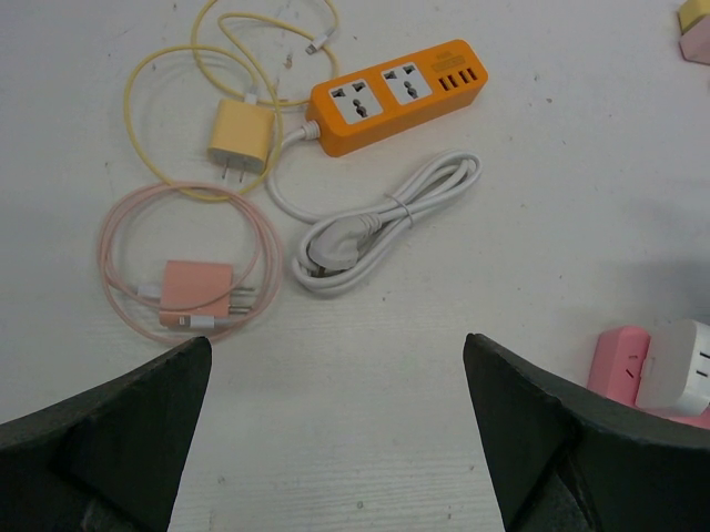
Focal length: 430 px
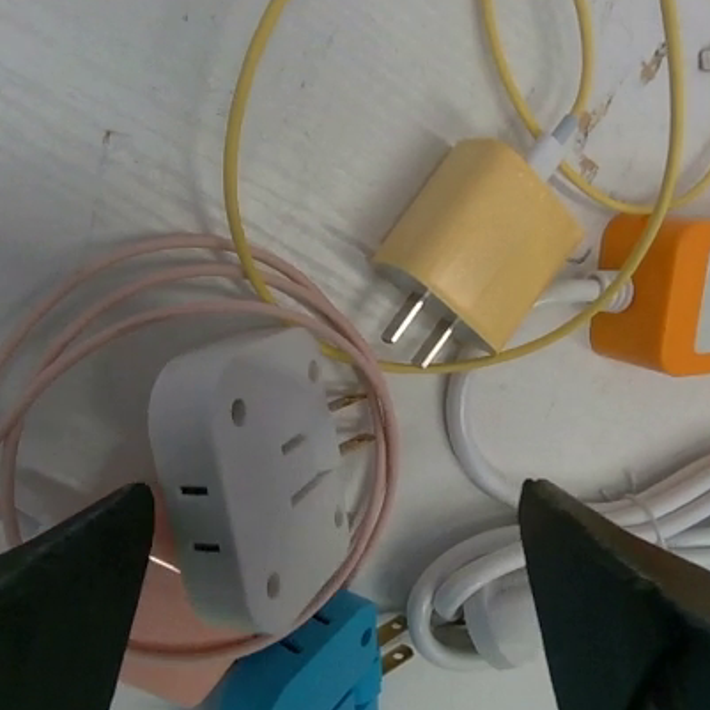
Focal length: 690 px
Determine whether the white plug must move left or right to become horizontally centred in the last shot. Right
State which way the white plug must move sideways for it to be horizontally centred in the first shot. Left
